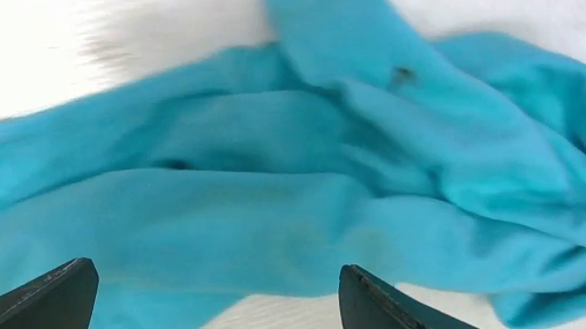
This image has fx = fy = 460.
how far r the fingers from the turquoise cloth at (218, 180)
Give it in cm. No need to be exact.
6 cm from the fingertips.
